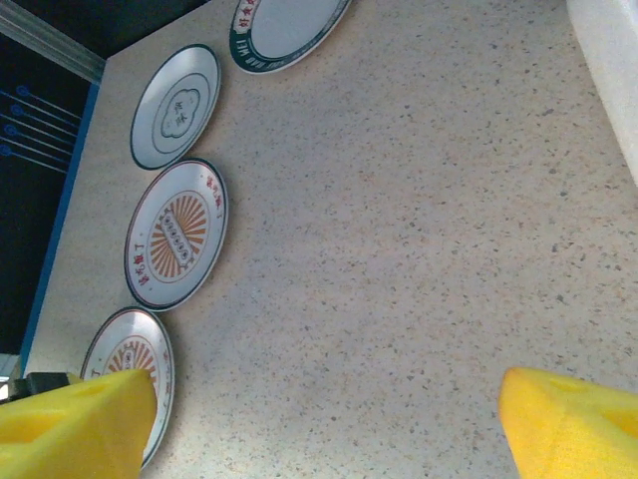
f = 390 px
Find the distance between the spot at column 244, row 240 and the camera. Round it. Roughly 40 cm from the viewpoint.
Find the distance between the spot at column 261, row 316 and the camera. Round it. Roughly 36 cm from the viewpoint.
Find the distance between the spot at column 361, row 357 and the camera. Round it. Roughly 30 cm from the viewpoint.
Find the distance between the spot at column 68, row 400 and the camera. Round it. Roughly 7 cm from the viewpoint.
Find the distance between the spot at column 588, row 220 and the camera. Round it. Roughly 24 cm from the viewpoint.
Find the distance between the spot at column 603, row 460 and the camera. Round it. Roughly 6 cm from the viewpoint.
